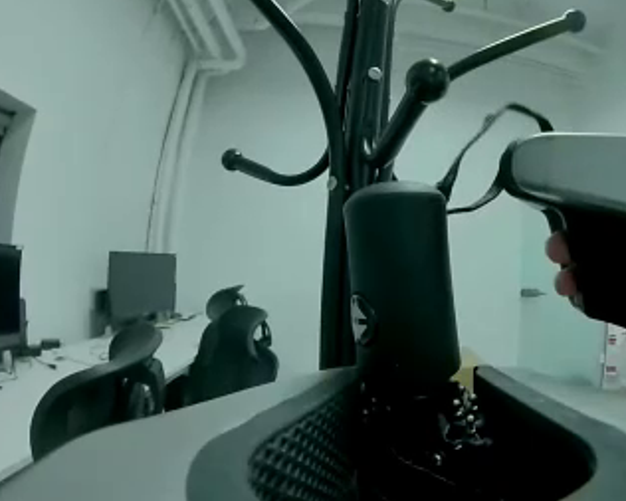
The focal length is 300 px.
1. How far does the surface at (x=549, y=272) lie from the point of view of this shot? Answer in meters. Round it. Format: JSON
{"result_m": 2.22}
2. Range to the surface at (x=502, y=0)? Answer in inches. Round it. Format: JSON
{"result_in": 73}
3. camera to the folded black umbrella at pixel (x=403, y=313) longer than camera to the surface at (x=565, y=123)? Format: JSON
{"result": false}
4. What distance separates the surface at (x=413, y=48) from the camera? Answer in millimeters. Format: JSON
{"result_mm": 2411}
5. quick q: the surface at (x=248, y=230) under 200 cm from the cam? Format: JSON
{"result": false}
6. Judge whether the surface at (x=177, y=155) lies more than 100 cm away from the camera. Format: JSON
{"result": true}
